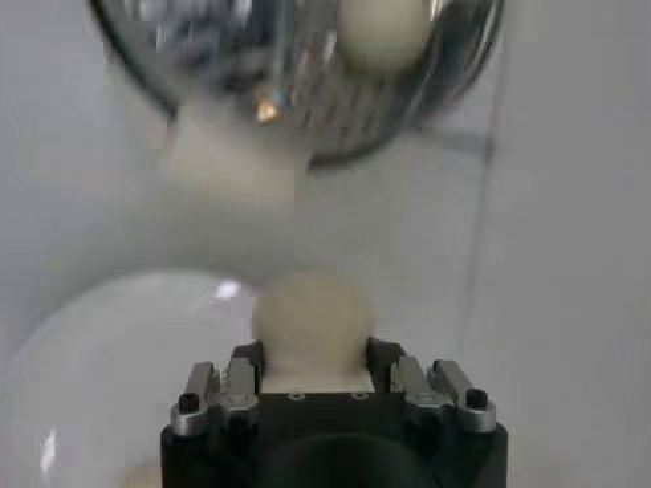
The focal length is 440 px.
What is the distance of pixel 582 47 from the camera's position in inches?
26.30

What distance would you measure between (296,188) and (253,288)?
20.5 centimetres

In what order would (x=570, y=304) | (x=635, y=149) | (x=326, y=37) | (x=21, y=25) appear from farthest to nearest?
(x=635, y=149)
(x=570, y=304)
(x=21, y=25)
(x=326, y=37)

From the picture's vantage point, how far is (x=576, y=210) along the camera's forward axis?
2.104ft

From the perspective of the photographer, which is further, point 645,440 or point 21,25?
point 645,440

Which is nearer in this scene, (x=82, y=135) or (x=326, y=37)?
(x=326, y=37)

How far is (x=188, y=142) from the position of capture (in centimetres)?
25.4

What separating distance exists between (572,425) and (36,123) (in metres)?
0.740

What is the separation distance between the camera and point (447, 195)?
0.563 meters

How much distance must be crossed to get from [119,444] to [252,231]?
242 mm

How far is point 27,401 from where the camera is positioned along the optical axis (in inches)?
14.21

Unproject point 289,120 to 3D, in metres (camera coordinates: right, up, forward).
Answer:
(-0.028, 0.094, 0.333)

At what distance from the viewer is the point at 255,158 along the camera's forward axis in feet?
0.874

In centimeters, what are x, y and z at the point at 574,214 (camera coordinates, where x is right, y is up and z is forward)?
(35.2, 4.2, 64.0)

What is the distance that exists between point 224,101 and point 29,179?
0.704 ft

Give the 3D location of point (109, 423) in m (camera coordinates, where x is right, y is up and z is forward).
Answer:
(-0.202, -0.168, 0.390)

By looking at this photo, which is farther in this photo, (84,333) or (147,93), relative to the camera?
(84,333)

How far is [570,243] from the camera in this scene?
63.3 centimetres

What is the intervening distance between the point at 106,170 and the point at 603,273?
66.8 centimetres

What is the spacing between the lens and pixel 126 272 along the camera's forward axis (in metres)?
0.409

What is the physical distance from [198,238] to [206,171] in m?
0.191

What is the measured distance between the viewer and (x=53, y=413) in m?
0.370

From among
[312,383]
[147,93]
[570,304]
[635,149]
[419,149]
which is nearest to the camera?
[312,383]
